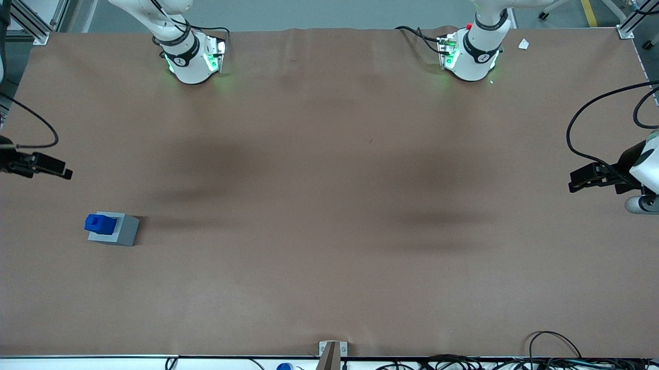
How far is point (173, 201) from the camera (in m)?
1.140
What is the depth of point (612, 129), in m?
1.195
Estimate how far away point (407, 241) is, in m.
1.067
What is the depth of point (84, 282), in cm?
104.2
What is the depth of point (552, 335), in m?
0.963
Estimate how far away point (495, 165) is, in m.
1.151
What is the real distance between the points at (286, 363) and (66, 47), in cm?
146.8
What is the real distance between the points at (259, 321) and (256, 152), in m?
0.556
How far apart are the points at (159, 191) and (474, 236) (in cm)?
104.8
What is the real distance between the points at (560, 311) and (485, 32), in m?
0.878
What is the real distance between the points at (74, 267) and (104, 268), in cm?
9.4
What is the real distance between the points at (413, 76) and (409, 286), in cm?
77.0
